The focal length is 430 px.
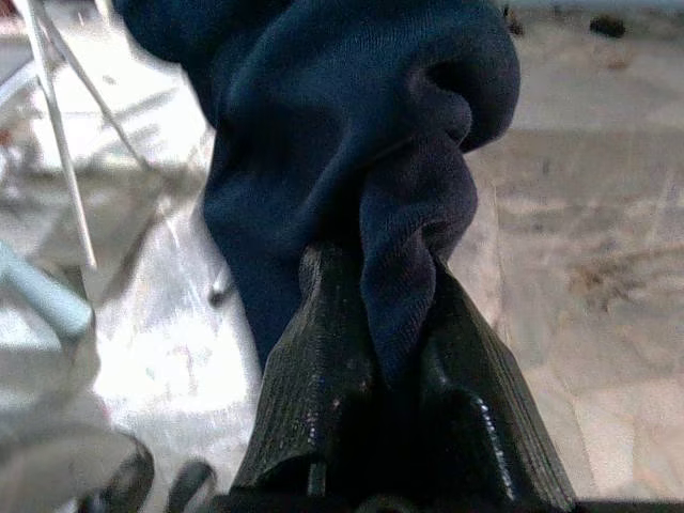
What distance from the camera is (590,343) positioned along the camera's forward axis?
91.9 centimetres

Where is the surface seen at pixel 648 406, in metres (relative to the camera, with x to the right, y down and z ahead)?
(0.594, 0.299, 0.842)

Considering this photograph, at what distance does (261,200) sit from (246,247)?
0.012m

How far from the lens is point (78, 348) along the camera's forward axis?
0.920 metres

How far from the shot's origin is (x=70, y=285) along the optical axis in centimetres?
101.4

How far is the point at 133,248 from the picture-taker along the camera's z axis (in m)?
1.075

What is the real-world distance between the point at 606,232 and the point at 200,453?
3.483ft

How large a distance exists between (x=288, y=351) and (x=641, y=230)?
1300 mm

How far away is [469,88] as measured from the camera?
0.076 metres

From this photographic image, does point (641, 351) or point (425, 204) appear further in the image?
point (641, 351)

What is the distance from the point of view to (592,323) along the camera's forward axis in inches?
37.31

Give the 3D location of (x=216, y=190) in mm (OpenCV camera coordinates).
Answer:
(-33, -16, 115)

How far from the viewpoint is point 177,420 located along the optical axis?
32.48 inches

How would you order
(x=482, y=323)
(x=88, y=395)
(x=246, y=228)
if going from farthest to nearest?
(x=88, y=395) → (x=246, y=228) → (x=482, y=323)

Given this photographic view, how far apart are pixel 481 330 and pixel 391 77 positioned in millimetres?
41

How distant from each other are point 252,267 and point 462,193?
55 mm

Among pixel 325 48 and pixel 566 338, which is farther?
pixel 566 338

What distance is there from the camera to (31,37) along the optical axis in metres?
0.859

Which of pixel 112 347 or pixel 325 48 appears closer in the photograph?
pixel 325 48

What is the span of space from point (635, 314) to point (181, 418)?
0.979 meters

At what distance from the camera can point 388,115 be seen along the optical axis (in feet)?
0.229

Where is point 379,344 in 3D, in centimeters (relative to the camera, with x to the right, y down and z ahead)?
(0.6, 1.3, 6.3)

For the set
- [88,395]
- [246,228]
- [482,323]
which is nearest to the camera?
[482,323]
